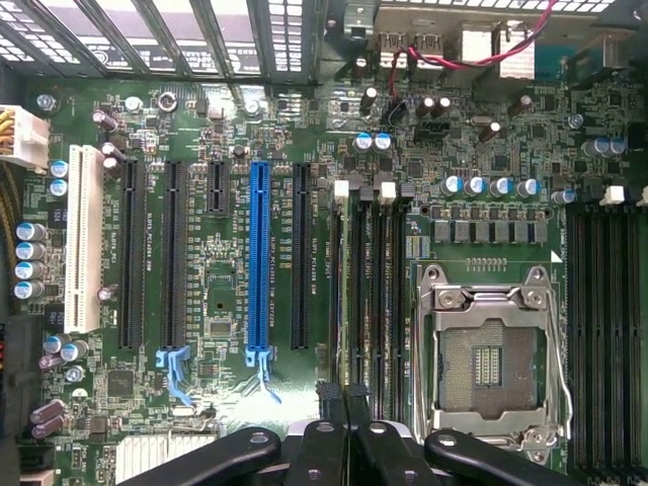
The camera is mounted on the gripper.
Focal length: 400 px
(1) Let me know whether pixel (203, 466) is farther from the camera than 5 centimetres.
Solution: yes
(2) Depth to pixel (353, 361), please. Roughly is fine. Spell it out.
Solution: twenty centimetres
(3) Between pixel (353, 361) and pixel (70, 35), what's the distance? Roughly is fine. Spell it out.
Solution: nineteen centimetres
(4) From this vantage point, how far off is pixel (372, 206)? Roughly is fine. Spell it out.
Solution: twenty centimetres
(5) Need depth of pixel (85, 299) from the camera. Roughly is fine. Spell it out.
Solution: eighteen centimetres
